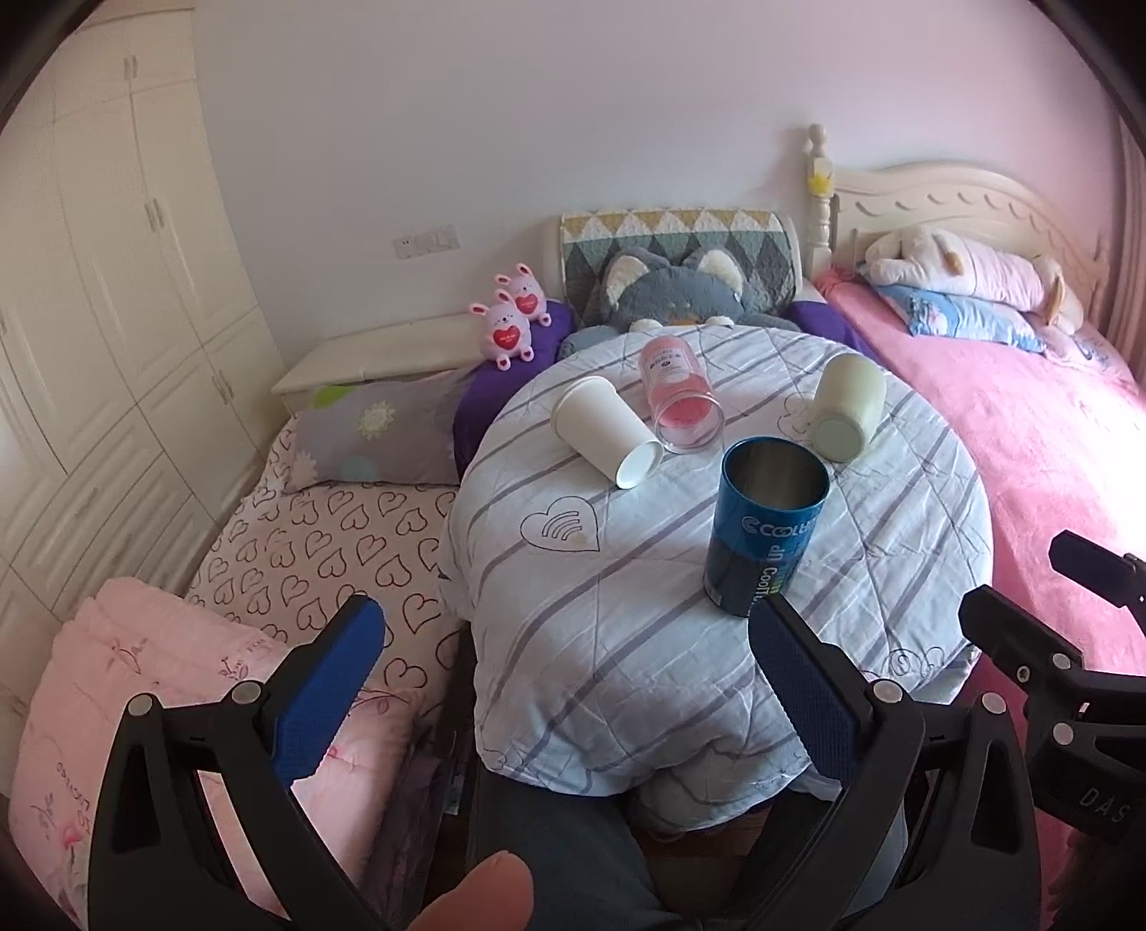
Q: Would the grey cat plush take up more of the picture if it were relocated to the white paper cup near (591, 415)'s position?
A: yes
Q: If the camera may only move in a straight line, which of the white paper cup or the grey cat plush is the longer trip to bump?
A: the grey cat plush
